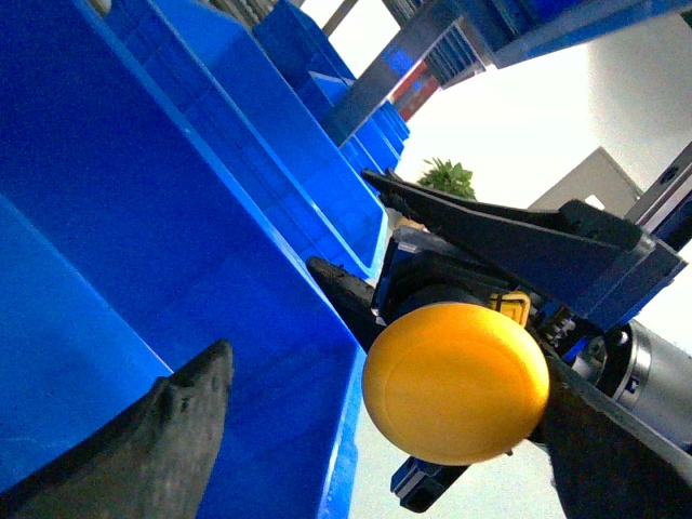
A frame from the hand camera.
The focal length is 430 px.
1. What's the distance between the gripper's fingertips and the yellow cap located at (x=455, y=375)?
1.7 centimeters
